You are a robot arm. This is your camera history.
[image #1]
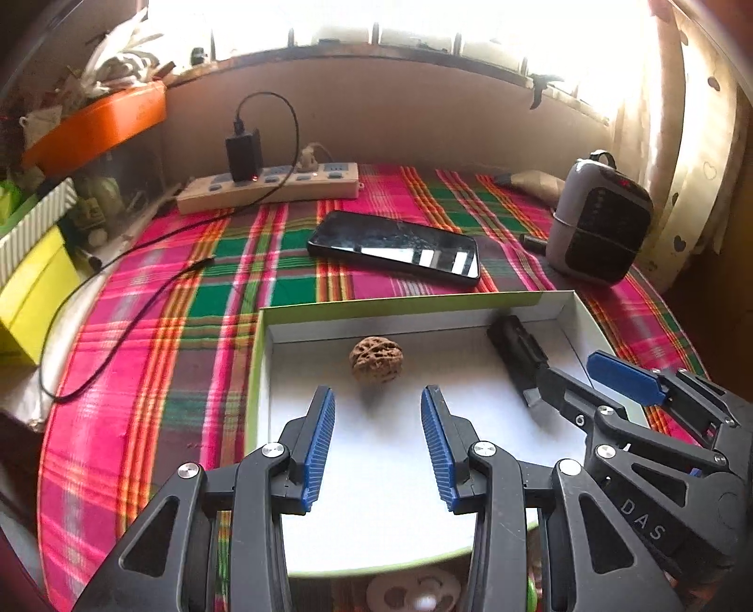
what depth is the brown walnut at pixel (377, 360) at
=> approx. 6.2 inches
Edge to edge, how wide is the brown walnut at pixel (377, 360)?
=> approx. 1.2 inches
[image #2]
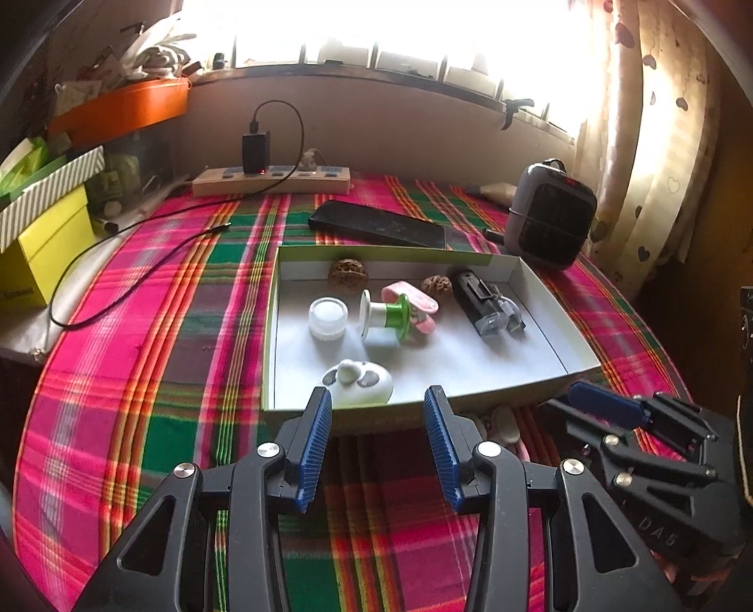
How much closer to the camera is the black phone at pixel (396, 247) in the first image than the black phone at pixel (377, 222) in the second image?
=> 2.8 inches
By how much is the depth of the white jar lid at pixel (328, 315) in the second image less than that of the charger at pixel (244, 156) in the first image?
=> 4.2 inches
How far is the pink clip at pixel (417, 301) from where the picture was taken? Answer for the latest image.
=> approx. 8.3 inches
